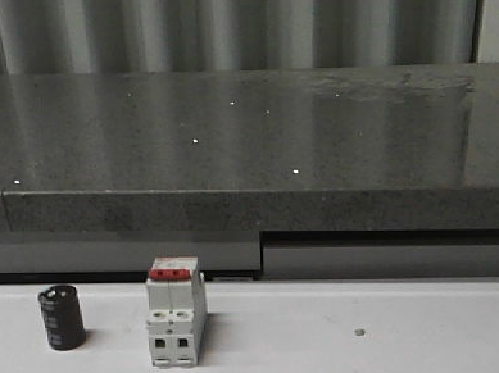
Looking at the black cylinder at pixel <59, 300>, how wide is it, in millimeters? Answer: 27 millimetres.
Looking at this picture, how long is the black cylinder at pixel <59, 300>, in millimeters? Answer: 52 millimetres.
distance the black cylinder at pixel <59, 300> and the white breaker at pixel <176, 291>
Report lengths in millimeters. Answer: 97 millimetres.
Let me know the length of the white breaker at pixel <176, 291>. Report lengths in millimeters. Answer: 84 millimetres.
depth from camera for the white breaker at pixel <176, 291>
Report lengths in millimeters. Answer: 477 millimetres.
